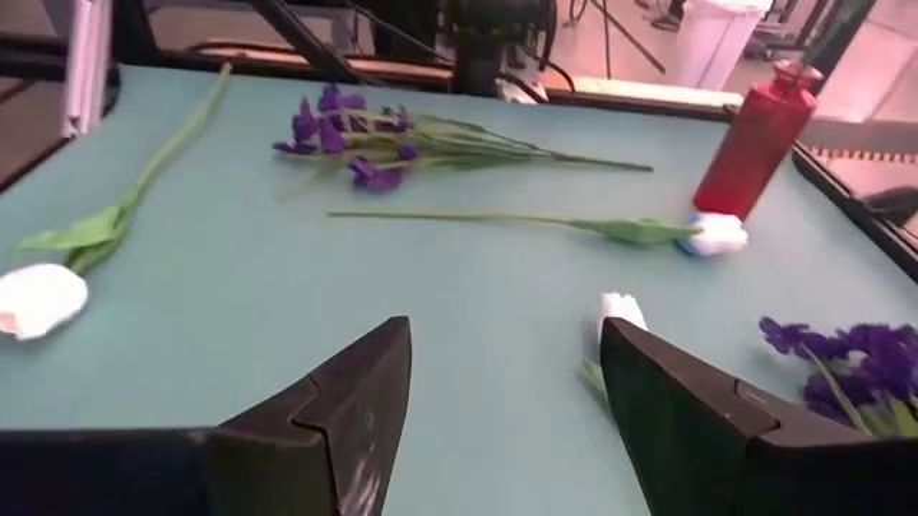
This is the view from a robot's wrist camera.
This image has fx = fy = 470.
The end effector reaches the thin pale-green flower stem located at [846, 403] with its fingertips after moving twenty centimetres to the right, eleven centimetres down and twelve centimetres forward.
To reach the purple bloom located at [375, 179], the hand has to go left.
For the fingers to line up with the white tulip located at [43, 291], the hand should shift twenty-five centimetres to the left.
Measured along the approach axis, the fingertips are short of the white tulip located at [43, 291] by fourteen centimetres.
